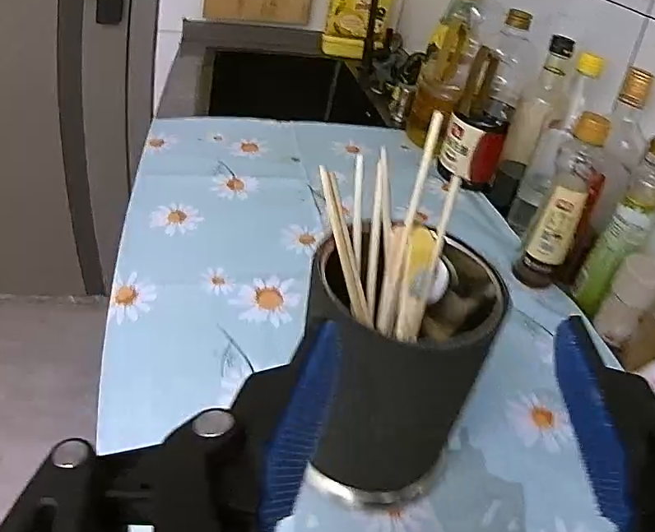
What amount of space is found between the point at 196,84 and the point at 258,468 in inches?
35.76

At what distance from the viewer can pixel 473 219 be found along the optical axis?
62.9 cm

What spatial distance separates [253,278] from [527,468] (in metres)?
0.30

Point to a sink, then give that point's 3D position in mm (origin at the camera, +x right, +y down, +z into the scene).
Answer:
[276, 80], at (-132, -419, 1123)

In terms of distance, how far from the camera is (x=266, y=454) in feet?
0.27

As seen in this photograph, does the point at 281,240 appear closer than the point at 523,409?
No

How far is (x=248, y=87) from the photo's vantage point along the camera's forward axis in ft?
3.65

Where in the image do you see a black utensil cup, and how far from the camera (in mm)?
(402, 377), 238 mm

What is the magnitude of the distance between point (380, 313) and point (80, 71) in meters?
1.17

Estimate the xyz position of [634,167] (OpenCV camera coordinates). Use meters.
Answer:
(0.299, -0.094, 0.428)

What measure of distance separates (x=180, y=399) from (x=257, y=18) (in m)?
0.98

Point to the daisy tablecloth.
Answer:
(200, 285)

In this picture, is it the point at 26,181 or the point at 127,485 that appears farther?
the point at 26,181

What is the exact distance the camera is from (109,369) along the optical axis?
0.38 m

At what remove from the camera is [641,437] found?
0.245ft

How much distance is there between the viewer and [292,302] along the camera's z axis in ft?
1.55

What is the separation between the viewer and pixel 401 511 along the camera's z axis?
1.048ft

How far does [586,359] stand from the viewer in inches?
3.81

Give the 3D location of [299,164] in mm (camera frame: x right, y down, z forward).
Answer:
(-40, -135, 680)

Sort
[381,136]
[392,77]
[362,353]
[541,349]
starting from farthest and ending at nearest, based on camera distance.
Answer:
[392,77], [381,136], [541,349], [362,353]
